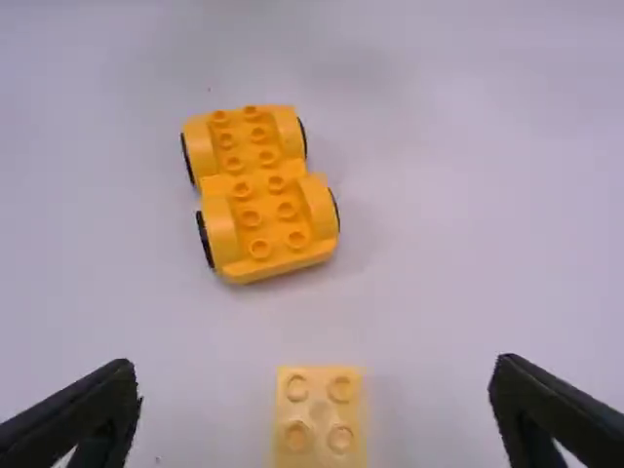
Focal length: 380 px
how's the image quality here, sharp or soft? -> It's a bit soft and low-res, but evenly lit enough to make things out.
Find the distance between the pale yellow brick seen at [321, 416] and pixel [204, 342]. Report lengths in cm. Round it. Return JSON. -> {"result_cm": 6}
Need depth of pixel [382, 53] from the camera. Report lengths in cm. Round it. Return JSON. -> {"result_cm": 28}
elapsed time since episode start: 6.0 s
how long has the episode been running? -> It's been running for 6.0 s.
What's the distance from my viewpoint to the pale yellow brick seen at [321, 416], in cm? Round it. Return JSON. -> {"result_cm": 14}
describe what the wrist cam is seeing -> There's an orange-yellow toy vehicle base with black wheels and studs on top, sitting on a plain pale surface. Below it is a pale yellow studded brick, partly cut off by the bottom edge. Dark finger tips show at the lower left and right.
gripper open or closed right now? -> It's open, with the two fingers wide apart at the bottom corners.
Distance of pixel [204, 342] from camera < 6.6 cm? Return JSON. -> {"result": false}
